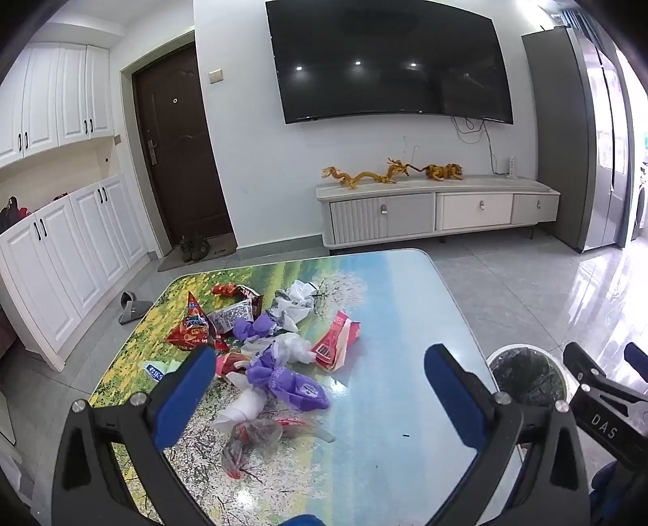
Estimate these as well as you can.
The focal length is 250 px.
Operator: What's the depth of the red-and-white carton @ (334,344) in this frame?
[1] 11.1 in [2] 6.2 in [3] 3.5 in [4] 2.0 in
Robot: [1] 11.1 in
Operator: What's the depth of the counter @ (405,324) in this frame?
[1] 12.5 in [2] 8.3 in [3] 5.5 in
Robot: [1] 12.5 in
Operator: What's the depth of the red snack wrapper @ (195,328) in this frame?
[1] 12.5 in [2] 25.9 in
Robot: [1] 12.5 in
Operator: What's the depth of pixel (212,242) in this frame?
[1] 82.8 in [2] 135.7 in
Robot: [1] 82.8 in
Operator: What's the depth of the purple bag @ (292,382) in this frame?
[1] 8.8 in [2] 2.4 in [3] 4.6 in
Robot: [1] 8.8 in
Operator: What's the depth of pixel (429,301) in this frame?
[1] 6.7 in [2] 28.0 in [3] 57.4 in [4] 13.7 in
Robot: [4] 13.7 in
